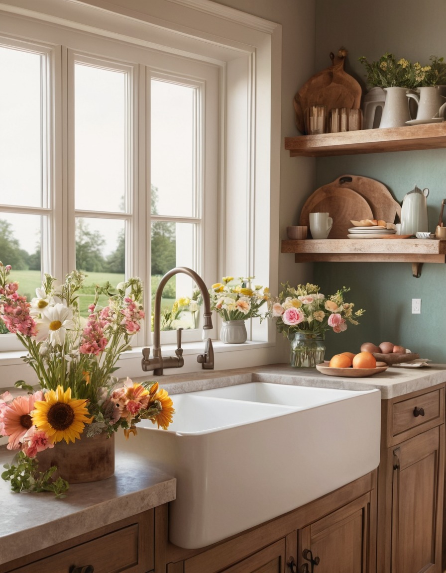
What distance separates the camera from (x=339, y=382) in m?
2.57

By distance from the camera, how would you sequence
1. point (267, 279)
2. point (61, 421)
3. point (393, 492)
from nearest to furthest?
point (61, 421) → point (393, 492) → point (267, 279)

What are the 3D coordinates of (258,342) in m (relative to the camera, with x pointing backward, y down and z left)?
(-3.06, 0.26, -0.17)

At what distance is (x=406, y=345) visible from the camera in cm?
317

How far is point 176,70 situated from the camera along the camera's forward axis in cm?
298

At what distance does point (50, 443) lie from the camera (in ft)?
4.55

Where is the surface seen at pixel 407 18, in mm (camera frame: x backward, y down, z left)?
(-3109, -1265, -871)

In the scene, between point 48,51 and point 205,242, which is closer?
point 48,51

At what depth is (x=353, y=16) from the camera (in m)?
3.27

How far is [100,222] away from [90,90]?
1.76 feet

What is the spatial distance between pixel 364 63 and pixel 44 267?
1832 millimetres

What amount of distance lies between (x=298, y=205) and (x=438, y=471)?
139cm

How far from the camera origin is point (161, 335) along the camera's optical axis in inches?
116

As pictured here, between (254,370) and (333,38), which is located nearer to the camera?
(254,370)

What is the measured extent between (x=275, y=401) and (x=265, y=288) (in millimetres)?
516

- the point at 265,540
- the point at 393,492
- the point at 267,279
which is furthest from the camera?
the point at 267,279

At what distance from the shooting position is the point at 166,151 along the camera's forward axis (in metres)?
2.99

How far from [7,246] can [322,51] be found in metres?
1.89

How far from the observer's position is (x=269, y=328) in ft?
10.1

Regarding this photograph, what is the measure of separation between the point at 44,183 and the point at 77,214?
0.18m

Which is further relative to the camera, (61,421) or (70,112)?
(70,112)

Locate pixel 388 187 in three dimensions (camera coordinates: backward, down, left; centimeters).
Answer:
(-318, -48, -80)

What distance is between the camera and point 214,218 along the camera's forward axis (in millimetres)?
3180
